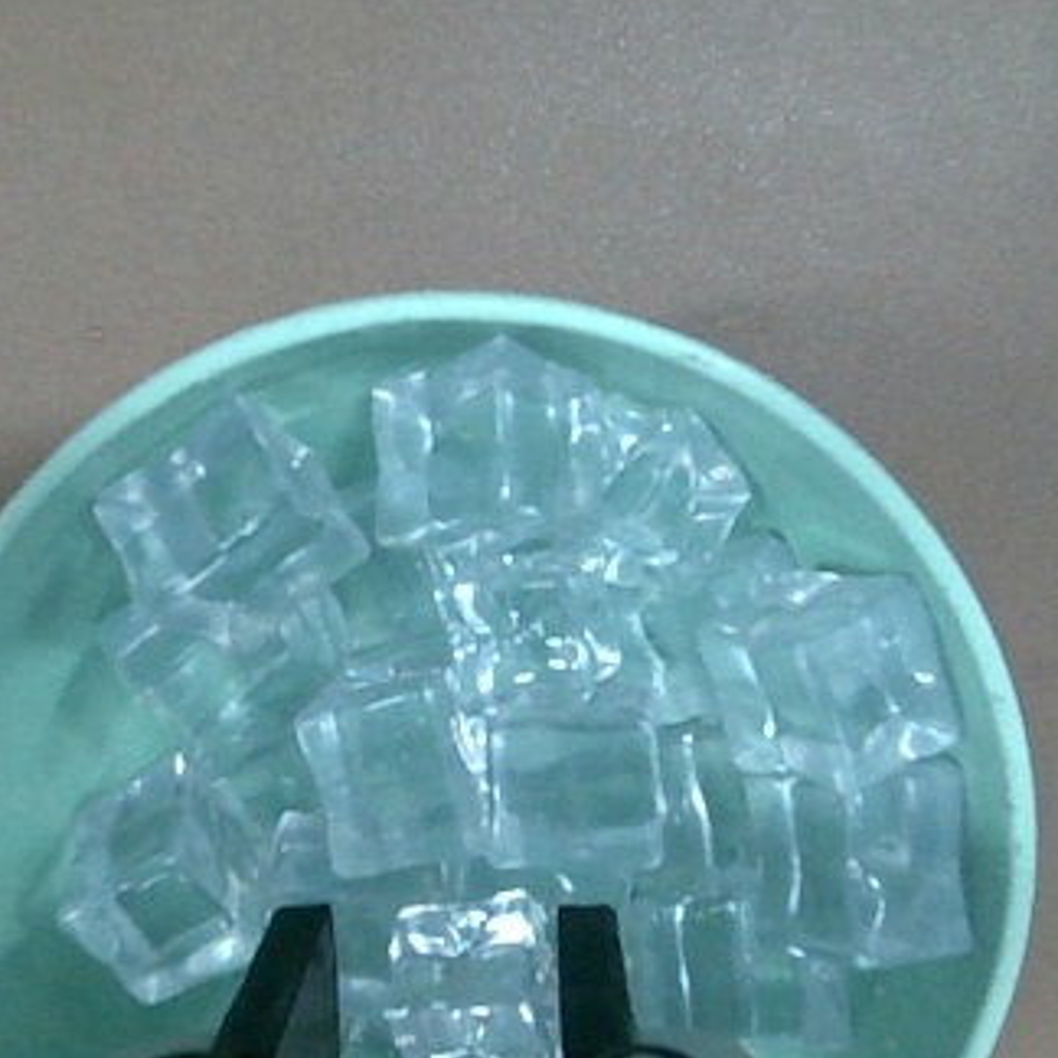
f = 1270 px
Let me know the depth of the ice at (827,674). Answer: 154 mm
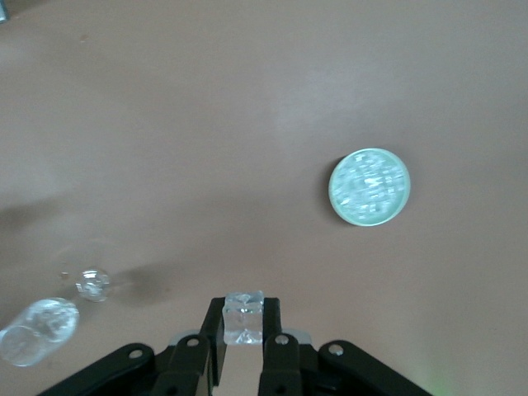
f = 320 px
Let me know the depth of the pale green dish at (369,189). Answer: 562 mm
